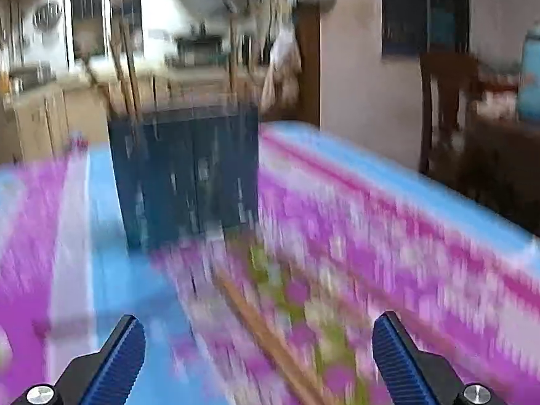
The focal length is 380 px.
To sit at the horizontal centre of the frame, the blue flask should move left.
Pushing the blue utensil holder located at (184, 164) to the blue flask moves it, in depth from the camera, farther
The answer for where the blue utensil holder located at (184, 164) is vertically in the image relative to the blue flask is down.
Horizontal move in the image needed to bring the blue utensil holder located at (184, 164) to the blue flask: right.
